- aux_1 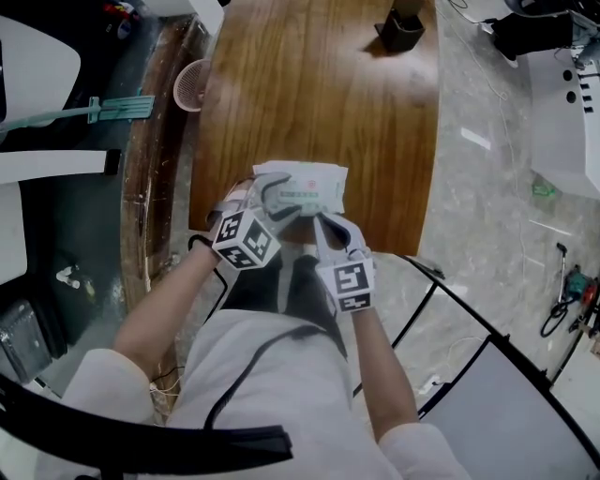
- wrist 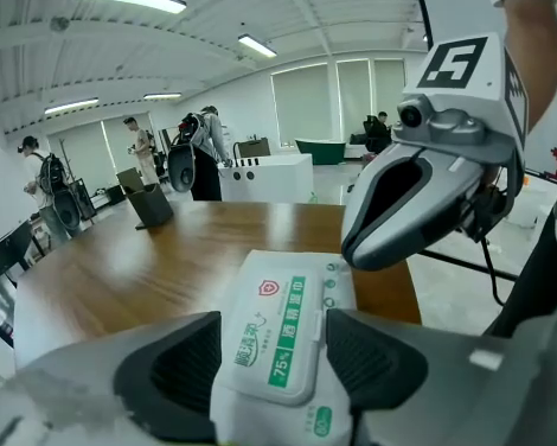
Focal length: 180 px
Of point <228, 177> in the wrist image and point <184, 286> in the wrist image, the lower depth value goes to point <184, 286> in the wrist image.
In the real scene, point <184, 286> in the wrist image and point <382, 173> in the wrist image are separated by 26.8 centimeters, point to point.
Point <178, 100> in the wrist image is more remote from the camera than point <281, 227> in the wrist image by 420.6 centimeters.
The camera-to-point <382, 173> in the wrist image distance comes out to 13.4 centimeters.
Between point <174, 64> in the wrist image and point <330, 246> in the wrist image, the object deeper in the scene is point <174, 64> in the wrist image.
